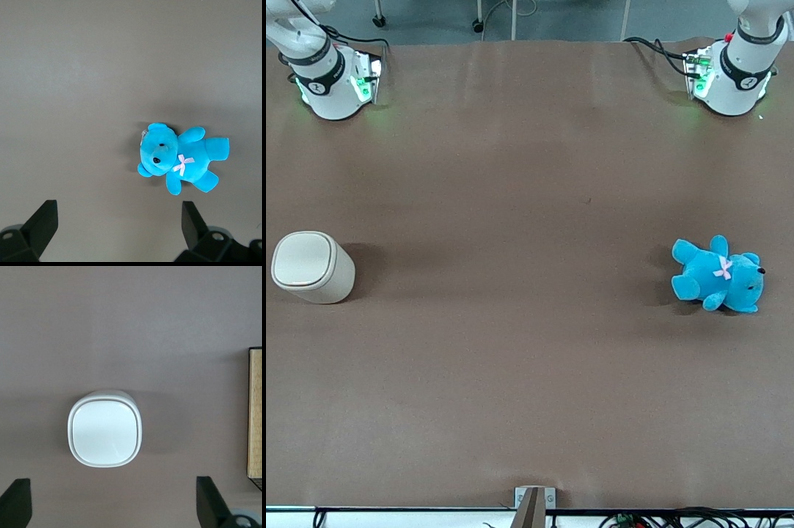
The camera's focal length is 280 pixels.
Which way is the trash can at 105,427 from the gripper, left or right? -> Left.
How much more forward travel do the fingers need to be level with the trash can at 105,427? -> 33.4 cm.
